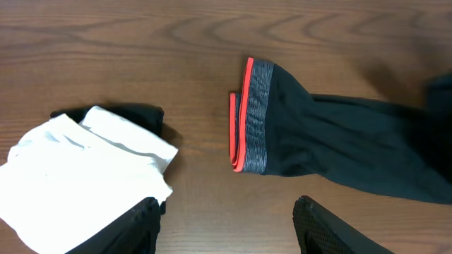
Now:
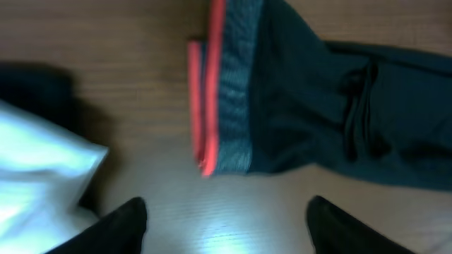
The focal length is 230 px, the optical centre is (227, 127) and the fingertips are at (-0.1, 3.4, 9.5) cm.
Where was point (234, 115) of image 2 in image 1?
[257, 133]
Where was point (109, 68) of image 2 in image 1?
[182, 107]
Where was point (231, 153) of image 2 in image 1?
[254, 154]
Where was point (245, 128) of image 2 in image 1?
[263, 141]
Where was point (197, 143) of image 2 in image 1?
[233, 151]
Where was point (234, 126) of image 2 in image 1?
[256, 139]
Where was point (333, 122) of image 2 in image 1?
[323, 143]
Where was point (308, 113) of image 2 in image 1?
[305, 137]
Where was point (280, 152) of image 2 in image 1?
[286, 158]
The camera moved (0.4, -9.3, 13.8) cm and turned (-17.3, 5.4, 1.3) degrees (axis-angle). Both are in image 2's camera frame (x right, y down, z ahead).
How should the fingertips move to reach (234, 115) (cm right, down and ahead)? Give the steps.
Same point in image 1: (257, 133)
Lens distortion: small
With the camera's turn undone = (257, 133) rotated by (17.3, -5.4, -1.3) degrees = (235, 62)
Disparity in y = 62 - 115 = -53 px
Pixels from centre = 62 - 127 = -65 px
Depth = (focal length · move down - pixels from centre · move ahead) / disparity = (230 · (-9.3) - (-65) · 13.8) / (-53) = (-2139 - (-897)) / (-53) = -1242 / (-53) = 23.4 cm
Right of the camera = (x - centre x) · depth / focal length = (234 - 227) · 23.4 / 230 = 0.7 cm
Down from the camera = (y - centre y) · depth / focal length = (115 - 127) · 23.4 / 230 = -1.2 cm
Offset = (right, down, depth) - fingertips = (0.7, -1.2, 23.4) - (-0.1, 3.4, 9.5) = (0.8, -4.6, 13.9) cm
Between the fingers? no
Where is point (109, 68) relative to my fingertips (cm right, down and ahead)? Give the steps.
Same point in image 1: (182, 107)
Lens distortion: small
With the camera's turn undone = (182, 107) rotated by (17.3, -5.4, -1.3) degrees = (153, 33)
Disparity in x = 153 - 109 = 44 px
Pixels from centre = 153 - 227 = -74 px
Depth = (focal length · move right - pixels from centre · move ahead) / disparity = (230 · 0.4 - (-74) · 13.8) / 44 = (92 - (-1021.2)) / 44 = 1113.2 / 44 = 25.3 cm
Right of the camera = (x - centre x) · depth / focal length = (109 - 227) · 25.3 / 230 = -13.0 cm
Down from the camera = (y - centre y) · depth / focal length = (68 - 127) · 25.3 / 230 = -6.5 cm
Offset = (right, down, depth) - fingertips = (-13.0, -6.5, 25.3) - (-0.1, 3.4, 9.5) = (-12.9, -9.9, 15.8) cm
Between the fingers? no
